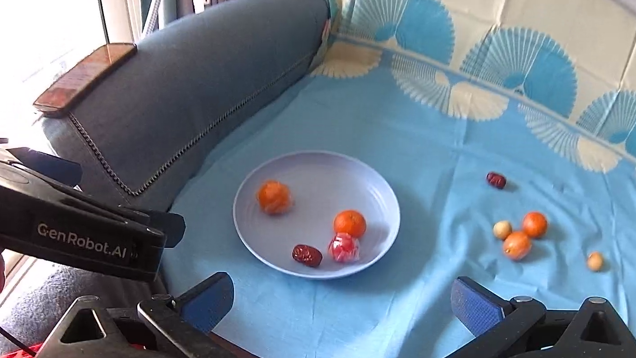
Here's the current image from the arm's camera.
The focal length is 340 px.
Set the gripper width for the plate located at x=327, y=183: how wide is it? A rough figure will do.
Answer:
19 cm.
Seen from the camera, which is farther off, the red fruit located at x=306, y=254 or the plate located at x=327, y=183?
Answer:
The plate.
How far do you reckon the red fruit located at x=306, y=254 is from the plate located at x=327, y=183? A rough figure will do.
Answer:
12 cm.
